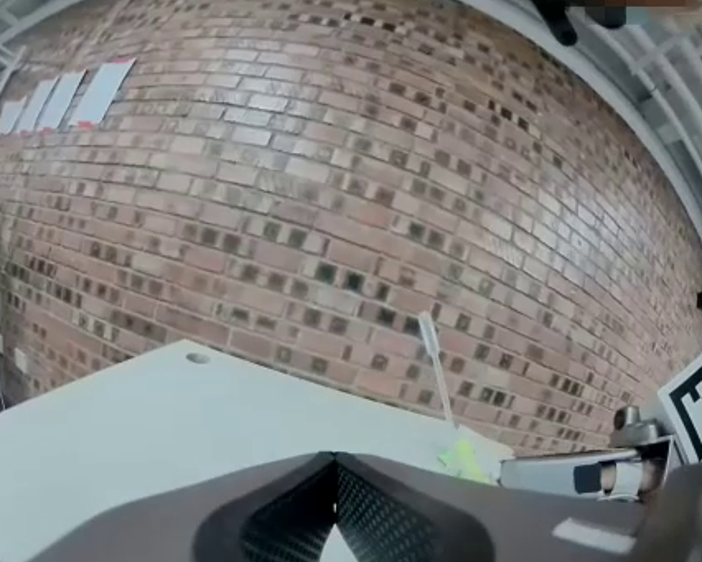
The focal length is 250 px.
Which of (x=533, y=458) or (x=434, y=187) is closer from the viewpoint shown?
(x=533, y=458)

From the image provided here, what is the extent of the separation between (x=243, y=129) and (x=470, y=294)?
77.9cm

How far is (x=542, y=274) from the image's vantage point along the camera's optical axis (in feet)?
2.314

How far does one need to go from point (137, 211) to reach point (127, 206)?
1.81 inches

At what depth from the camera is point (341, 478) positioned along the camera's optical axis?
8.4 cm

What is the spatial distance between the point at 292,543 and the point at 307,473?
0.088 feet

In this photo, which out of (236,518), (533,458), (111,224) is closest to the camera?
(236,518)

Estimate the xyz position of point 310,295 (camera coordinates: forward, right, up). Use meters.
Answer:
(0.622, -0.102, -0.036)

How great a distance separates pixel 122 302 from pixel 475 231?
1038 millimetres

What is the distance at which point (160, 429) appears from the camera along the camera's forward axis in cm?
23.3

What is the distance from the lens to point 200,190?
604 mm

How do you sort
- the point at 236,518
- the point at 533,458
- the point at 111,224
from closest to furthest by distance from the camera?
the point at 236,518
the point at 533,458
the point at 111,224

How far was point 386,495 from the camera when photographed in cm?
6.1

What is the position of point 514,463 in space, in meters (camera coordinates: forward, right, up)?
(0.138, 0.128, -0.130)

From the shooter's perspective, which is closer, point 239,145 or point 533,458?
point 533,458

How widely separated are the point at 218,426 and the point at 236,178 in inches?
23.47

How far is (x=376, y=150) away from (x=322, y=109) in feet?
0.641

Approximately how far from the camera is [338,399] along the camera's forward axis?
550mm

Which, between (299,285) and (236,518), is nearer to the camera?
(236,518)

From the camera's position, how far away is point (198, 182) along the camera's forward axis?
604 mm

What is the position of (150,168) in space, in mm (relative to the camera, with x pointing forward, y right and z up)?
(589, -572, 358)

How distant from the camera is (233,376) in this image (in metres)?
0.474

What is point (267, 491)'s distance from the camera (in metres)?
0.059
